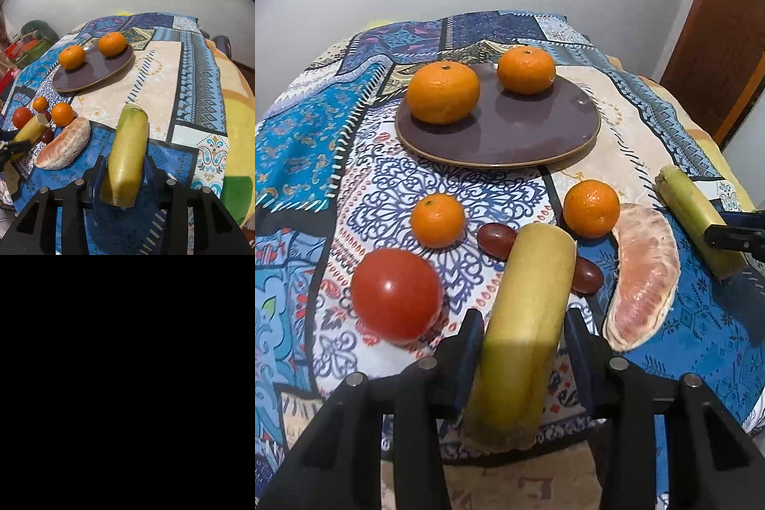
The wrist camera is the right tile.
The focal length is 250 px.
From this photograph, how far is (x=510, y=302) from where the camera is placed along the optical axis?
0.114 m

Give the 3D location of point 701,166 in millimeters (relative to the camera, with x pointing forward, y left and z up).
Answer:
(231, -234, 110)

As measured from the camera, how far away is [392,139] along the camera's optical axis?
18.8 cm

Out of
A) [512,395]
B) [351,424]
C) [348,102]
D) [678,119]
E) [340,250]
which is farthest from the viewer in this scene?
[678,119]

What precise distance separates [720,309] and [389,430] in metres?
0.232

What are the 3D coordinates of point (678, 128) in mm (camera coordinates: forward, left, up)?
(267, -235, 180)

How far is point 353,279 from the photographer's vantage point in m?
0.103

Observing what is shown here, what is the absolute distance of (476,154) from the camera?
0.589 ft

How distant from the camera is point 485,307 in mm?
135

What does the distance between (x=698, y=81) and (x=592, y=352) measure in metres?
2.192

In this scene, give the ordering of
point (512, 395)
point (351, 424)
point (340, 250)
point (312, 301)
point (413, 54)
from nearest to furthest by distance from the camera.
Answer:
point (351, 424) < point (512, 395) < point (312, 301) < point (340, 250) < point (413, 54)

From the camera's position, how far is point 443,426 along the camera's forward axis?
3.82 inches

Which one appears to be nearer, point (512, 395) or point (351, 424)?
point (351, 424)

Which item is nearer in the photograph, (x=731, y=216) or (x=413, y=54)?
(x=731, y=216)

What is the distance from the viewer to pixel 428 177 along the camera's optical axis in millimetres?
175

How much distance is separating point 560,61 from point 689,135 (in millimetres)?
251

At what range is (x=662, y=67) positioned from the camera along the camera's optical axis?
4.567ft

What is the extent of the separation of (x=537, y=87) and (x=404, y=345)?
25.4cm

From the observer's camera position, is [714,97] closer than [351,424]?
No

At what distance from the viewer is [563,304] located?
0.119m

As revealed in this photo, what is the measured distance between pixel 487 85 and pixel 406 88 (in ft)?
0.334

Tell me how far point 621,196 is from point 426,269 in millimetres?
156

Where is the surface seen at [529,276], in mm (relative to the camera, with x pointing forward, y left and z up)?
(118, -9, -10)
